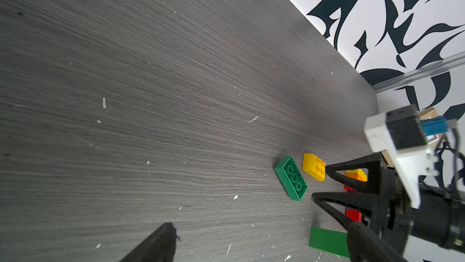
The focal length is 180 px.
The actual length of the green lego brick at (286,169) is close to 69 mm.
